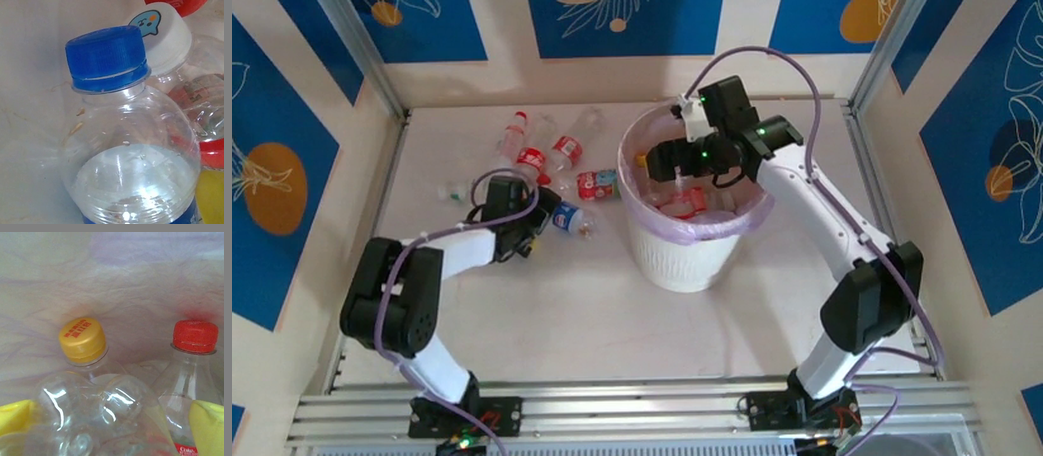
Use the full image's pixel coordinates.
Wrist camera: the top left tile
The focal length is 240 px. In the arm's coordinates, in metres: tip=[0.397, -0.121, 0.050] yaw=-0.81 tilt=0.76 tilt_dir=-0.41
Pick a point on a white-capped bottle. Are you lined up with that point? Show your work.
White-capped bottle: at (199, 89)
Where the gripper would land, going straight down: (81, 183)
Offset right in the picture ≈ 0.074 m
Offset up in the picture ≈ 0.030 m
Picture right, in the arm's axes = (cos(yaw), sin(yaw)) = (cos(-0.81), sin(-0.81)) = (0.689, -0.724)
Picture up, in the arm's axes = (-sin(yaw), cos(yaw)) = (0.724, 0.689)
Move = offset right · picture right + offset up · picture up = 0.074 · (0.689, -0.724) + 0.030 · (0.724, 0.689) = (0.073, -0.033) m
New position = tip + move = (0.397, -0.121) + (0.073, -0.033) = (0.470, -0.154) m
Distance to move = √(0.073² + (-0.033)²) = 0.080 m
Lined up (within 0.02 m)? 0.080 ≥ 0.02, so no
